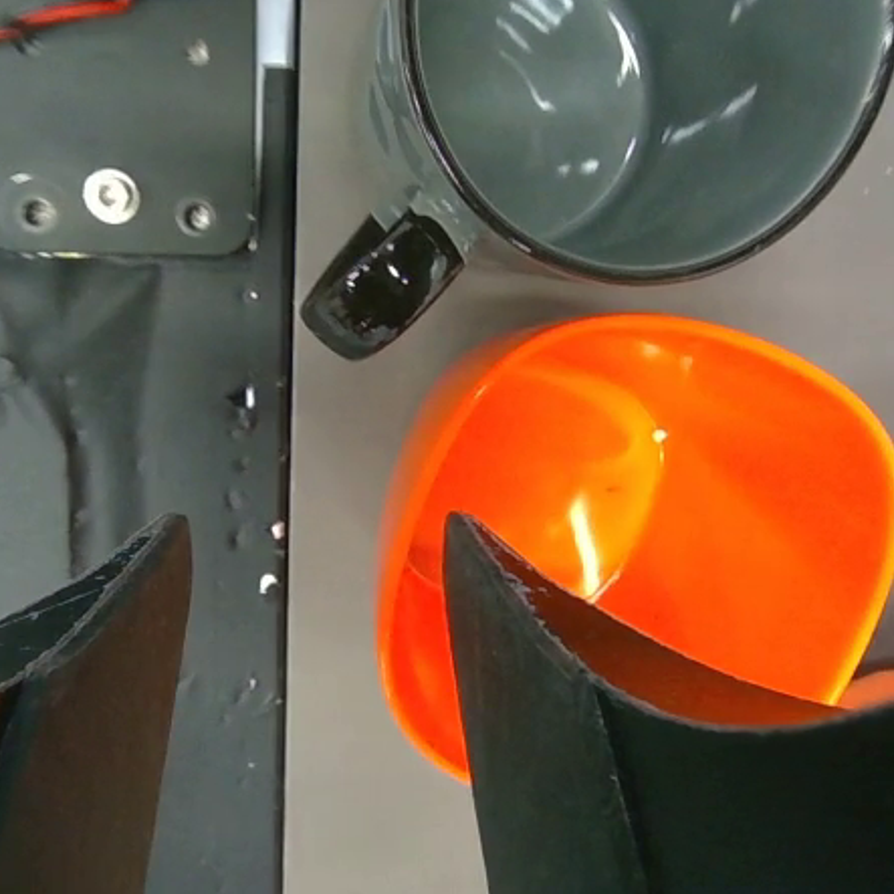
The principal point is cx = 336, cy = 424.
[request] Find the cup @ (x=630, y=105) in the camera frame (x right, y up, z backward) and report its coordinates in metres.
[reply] 0.079, 0.086, -0.212
